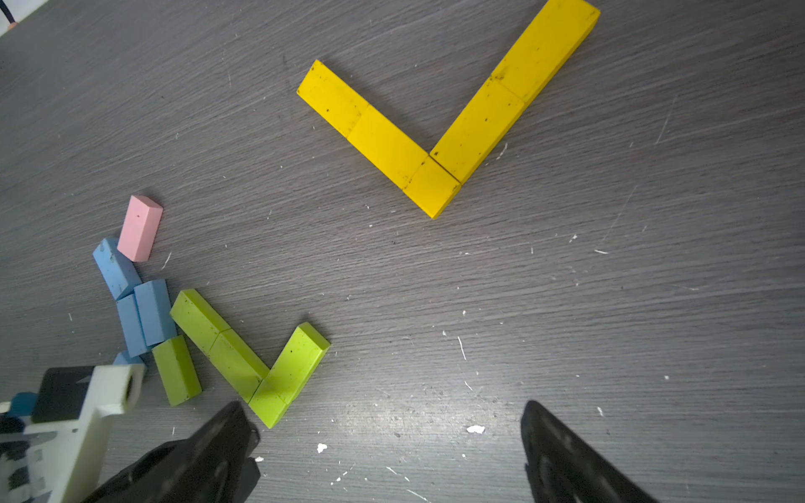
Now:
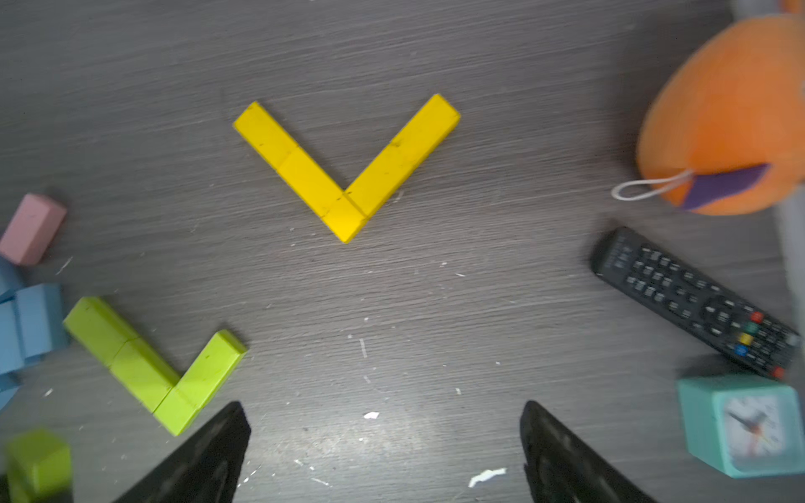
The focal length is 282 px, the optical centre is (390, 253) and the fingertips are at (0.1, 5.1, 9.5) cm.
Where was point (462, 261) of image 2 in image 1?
[603, 232]
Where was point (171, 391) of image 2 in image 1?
[261, 383]
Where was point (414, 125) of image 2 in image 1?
[525, 44]
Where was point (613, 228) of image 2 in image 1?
out of view
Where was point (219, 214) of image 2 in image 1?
[291, 198]
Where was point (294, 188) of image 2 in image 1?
[368, 158]
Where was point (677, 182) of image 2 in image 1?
out of view
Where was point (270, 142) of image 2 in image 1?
[337, 105]
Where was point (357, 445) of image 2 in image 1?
[459, 462]
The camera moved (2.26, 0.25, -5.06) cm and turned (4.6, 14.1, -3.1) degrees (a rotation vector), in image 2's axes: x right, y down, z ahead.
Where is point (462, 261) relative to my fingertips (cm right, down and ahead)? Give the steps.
Match in image 1: (603, 232)
Lens distortion: small
Corrected for the turn = (603, 232) rotated by (-4.6, -14.1, 3.1) degrees = (509, 264)
Disparity in x = 509 − 462 = 47 px
Pixels from centre = 509 − 390 = 119 px
Depth = (focal length × move right − pixels from centre × move ahead) ÷ disparity = (282 × 2.26 − 119 × (-5.06)) ÷ 47 = (637.32 − (-602.14)) ÷ 47 = 1239.46 ÷ 47 = 26.4 cm
Right of the camera = (x − centre x) × depth ÷ focal length = (462 − 390) × 26.4 ÷ 282 = 6.7 cm
Down from the camera = (y − centre y) × depth ÷ focal length = (261 − 253) × 26.4 ÷ 282 = 0.7 cm
Offset = (right, down, depth) − fingertips = (6.7, 0.7, 26.4) − (0.1, 5.1, 9.5) = (6.6, -4.4, 16.9) cm
Between the fingers? no
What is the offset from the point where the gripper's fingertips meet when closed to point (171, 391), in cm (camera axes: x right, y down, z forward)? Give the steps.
Match in image 1: (261, 383)
Lens distortion: small
Corrected for the turn = (261, 383) rotated by (-4.6, -14.1, 3.1) degrees = (145, 427)
Disparity in y = 427 − 391 = 36 px
Pixels from centre = 427 − 253 = 174 px
Depth = (focal length × move down − pixels from centre × move ahead) ÷ disparity = (282 × 0.25 − 174 × (-5.06)) ÷ 36 = (70.5 − (-880.44)) ÷ 36 = 950.94 ÷ 36 = 26.4 cm
Right of the camera ≈ -20.5 cm
Down from the camera ≈ 12.1 cm
Offset = (right, down, depth) − fingertips = (-20.5, 12.1, 26.4) − (0.1, 5.1, 9.5) = (-20.6, 7.0, 16.9) cm
Between the fingers? no
